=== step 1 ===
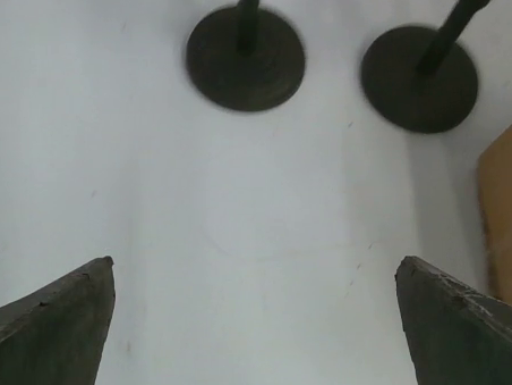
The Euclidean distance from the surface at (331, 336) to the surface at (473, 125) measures 233 mm.
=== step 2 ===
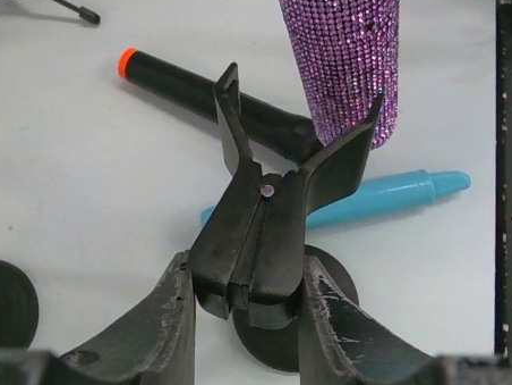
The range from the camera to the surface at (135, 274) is 452 mm.
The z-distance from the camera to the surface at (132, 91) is 504 mm.
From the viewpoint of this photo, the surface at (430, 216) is 436 mm away.
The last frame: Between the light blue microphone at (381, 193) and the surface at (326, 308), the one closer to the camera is the surface at (326, 308).
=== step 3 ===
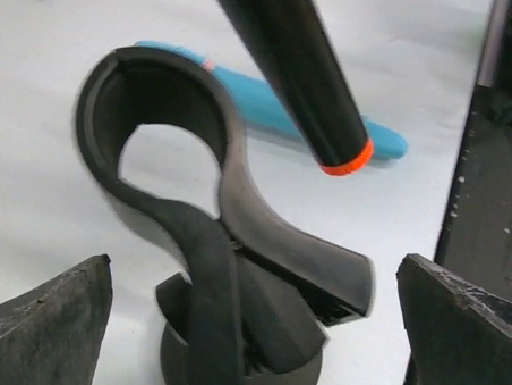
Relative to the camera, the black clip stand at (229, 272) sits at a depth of 122 mm.
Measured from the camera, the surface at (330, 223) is 377 mm away.
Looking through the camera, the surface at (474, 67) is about 444 mm away.
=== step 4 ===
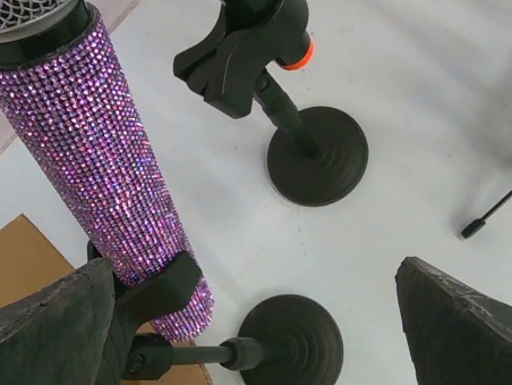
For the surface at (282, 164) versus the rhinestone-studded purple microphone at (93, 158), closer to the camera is the rhinestone-studded purple microphone at (93, 158).
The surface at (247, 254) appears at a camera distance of 535 mm.
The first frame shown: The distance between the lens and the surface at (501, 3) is 497 mm.
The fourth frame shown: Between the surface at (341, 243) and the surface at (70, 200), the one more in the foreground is the surface at (70, 200).
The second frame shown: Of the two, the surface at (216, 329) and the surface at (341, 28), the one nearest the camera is the surface at (341, 28).
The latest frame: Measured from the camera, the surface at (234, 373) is 504 mm away.
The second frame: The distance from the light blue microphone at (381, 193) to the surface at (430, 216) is 57 mm.
